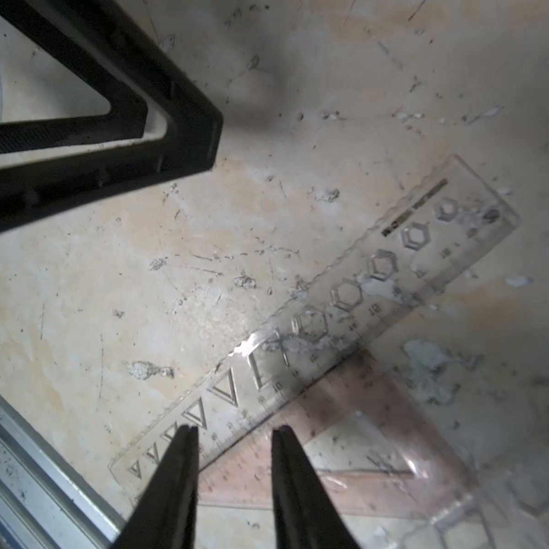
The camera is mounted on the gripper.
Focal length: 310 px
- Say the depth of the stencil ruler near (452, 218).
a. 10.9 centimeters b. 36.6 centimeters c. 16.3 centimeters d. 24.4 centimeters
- a. 10.9 centimeters
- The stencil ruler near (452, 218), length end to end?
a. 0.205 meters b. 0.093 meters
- a. 0.205 meters
